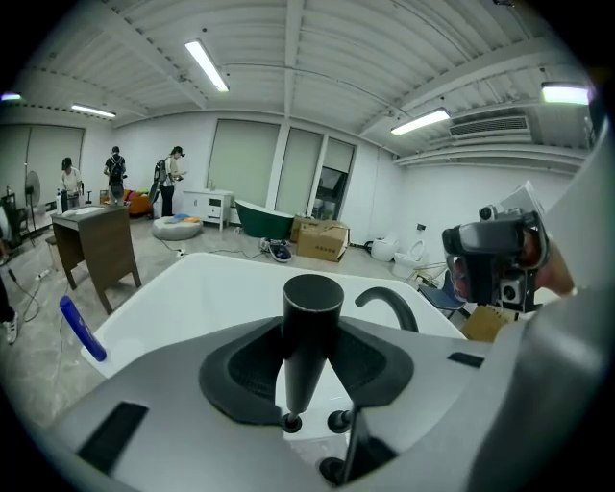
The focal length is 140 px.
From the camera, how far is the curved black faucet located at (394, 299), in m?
0.21

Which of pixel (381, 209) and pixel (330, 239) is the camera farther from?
pixel (381, 209)

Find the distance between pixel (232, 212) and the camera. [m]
3.22

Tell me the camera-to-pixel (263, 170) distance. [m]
3.06

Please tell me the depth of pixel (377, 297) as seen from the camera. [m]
0.25

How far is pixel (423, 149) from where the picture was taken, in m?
2.42

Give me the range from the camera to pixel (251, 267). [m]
0.78

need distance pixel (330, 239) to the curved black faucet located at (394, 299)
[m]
2.24

